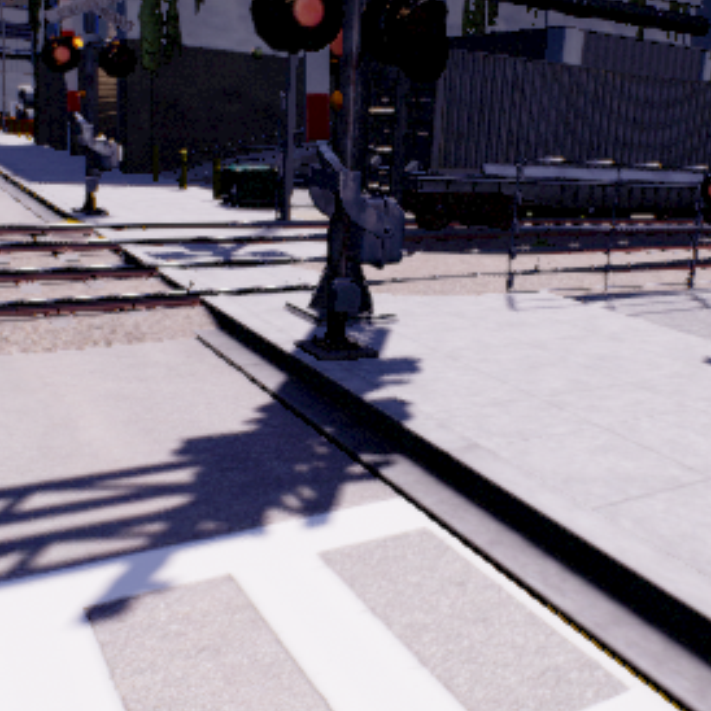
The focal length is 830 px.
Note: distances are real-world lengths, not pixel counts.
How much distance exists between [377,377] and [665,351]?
3820 mm

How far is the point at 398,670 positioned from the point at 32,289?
9.15m

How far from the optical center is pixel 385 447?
22.9 feet

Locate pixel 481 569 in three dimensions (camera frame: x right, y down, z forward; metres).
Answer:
(0.80, 1.32, 5.29)

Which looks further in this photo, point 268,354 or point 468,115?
point 468,115

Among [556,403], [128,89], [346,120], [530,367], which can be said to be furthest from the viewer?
[128,89]

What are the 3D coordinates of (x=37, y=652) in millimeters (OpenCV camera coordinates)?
(-1565, 1454, 4376)

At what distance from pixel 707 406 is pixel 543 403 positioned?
63.9 inches

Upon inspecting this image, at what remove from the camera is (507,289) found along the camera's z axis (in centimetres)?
1261

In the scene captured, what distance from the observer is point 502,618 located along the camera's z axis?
189 inches

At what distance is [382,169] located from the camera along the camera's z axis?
18.5m

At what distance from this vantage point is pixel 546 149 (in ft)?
62.1

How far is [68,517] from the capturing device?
574cm

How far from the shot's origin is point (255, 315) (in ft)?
33.8

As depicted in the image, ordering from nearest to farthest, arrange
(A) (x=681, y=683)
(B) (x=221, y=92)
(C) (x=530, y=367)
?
(A) (x=681, y=683) → (C) (x=530, y=367) → (B) (x=221, y=92)

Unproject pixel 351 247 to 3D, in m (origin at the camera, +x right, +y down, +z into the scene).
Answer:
(-0.02, -1.16, 8.65)

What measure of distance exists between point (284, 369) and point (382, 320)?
1.91 meters

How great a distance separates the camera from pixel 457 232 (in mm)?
18574

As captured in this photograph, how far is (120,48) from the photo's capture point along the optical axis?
18.3 m

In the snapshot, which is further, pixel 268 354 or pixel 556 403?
pixel 268 354

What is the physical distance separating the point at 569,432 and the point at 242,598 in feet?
10.7

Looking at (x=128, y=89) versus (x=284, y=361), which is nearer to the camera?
(x=284, y=361)

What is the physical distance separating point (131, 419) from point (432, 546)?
325 cm
